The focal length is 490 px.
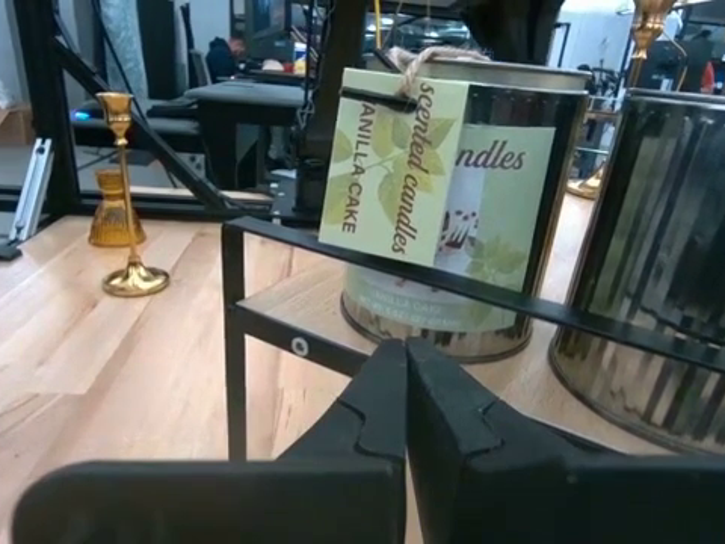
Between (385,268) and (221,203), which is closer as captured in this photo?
(385,268)

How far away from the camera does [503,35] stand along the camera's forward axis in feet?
1.043

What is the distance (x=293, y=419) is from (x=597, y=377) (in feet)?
0.806

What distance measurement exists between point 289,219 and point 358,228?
1.949 ft

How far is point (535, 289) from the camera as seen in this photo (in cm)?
16.7

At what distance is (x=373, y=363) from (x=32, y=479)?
29.3 centimetres

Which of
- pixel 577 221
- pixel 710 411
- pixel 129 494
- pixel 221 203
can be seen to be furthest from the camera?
pixel 221 203

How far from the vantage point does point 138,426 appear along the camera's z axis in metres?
0.328

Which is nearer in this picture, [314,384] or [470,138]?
[470,138]

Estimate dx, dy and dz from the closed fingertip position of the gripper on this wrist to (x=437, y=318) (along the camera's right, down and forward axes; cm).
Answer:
(1.5, -0.4, 4.9)

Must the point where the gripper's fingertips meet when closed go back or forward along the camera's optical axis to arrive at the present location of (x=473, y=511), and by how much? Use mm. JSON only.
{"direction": "back", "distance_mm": 48}

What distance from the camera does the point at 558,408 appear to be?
14.9 centimetres

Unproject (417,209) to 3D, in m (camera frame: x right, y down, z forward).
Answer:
(0.015, -0.017, 0.136)

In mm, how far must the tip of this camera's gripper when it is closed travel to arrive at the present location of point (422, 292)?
49

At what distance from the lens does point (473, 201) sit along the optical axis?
0.459 ft

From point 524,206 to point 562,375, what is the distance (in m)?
0.056

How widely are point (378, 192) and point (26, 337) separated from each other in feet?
1.342

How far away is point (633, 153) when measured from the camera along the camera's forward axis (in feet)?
0.431

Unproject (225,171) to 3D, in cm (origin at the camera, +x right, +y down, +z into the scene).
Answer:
(-34.2, -25.1, 122.2)

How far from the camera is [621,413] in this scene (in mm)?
144

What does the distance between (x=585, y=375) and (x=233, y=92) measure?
3.882 feet

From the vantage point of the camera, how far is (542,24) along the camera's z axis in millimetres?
321

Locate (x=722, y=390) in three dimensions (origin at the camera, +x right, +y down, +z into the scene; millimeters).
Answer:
(91, 30, 123)

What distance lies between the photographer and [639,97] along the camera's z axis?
0.128 meters

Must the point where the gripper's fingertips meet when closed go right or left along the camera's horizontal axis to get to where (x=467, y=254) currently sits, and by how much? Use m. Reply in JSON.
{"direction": "right", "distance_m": 0.022}

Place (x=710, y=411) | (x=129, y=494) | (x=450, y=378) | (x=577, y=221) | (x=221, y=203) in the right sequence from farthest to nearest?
(x=221, y=203) → (x=577, y=221) → (x=710, y=411) → (x=450, y=378) → (x=129, y=494)

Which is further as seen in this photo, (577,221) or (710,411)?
(577,221)
